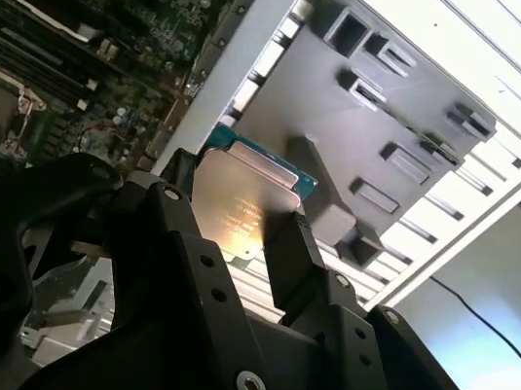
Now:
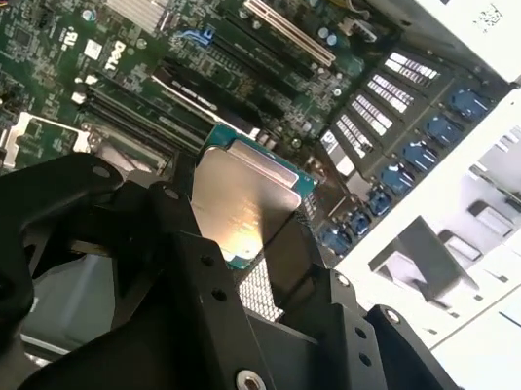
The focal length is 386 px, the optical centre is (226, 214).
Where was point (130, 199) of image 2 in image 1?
on the gripper
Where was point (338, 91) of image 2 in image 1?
[207, 2]
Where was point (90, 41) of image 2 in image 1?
out of view
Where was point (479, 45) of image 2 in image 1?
out of view
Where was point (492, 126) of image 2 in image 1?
out of view
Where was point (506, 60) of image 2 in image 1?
out of view
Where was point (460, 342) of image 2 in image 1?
hidden
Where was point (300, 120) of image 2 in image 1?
[169, 37]
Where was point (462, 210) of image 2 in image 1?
[372, 154]
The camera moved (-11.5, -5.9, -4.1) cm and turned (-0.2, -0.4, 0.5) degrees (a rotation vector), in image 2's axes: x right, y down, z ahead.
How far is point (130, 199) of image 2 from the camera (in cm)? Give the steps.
Same point in image 1: it moves with the camera, so can't triangulate
Estimated depth ≈ 11.0 cm
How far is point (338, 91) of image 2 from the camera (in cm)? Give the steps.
Same point in image 1: (207, 2)
Lens distortion: small
With the camera's turn undone = (207, 2) rotated by (0.2, 0.4, -0.5) degrees = (208, 0)
Disparity in x = 208 - 338 = -130 px
Pixels from centre = 208 - 226 = -18 px
Depth = (focal length * move right - pixels from centre * move ahead) / disparity = (386 * (-11.5) - (-18) * (-4.1)) / (-130) = (-4439 - 73.8) / (-130) = -4512.8 / (-130) = 34.7 cm
